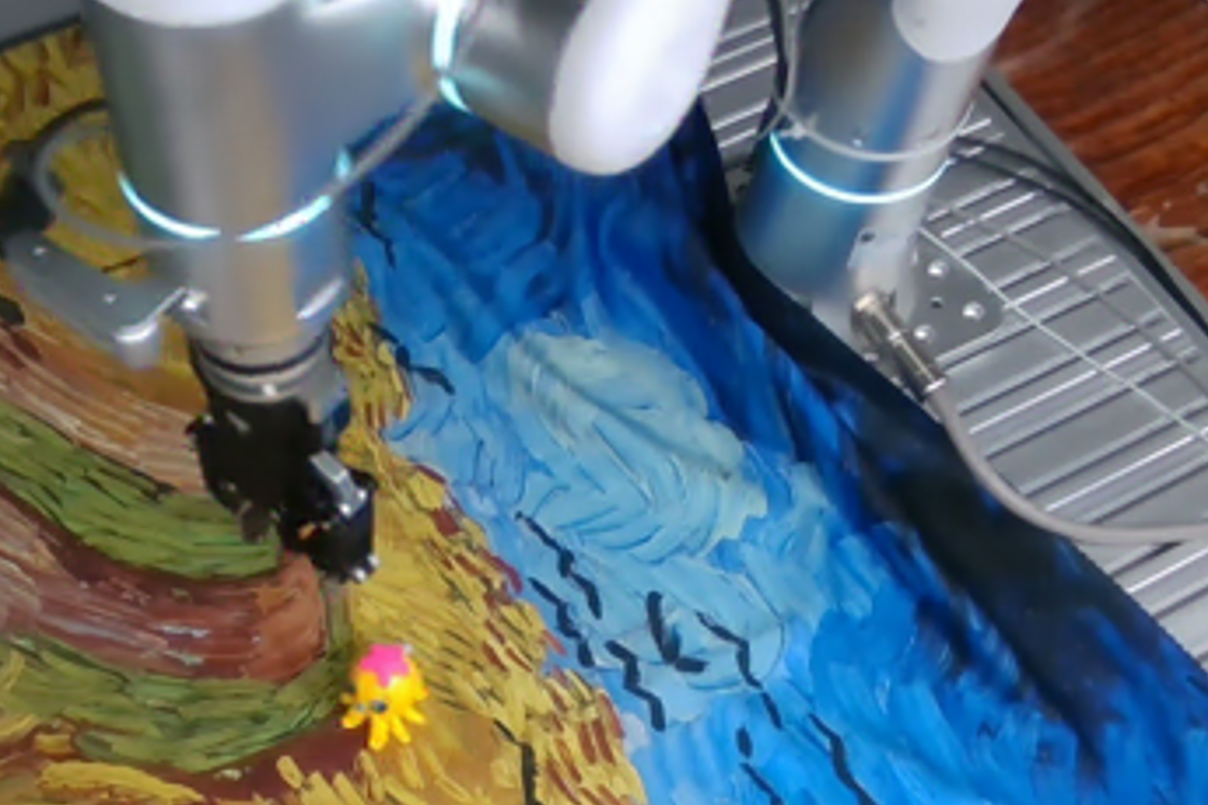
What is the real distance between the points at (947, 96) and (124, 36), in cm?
59.0
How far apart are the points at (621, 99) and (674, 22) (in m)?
0.036
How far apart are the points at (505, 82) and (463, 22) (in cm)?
3.0
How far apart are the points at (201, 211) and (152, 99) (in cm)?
5.8
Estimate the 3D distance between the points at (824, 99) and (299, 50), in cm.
50.2
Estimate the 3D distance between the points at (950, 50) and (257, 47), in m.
0.522
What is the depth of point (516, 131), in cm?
68.6
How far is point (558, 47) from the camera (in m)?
0.641
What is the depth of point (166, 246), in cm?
72.0
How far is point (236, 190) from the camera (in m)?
0.673
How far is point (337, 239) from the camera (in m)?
0.738
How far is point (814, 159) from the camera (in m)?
1.067
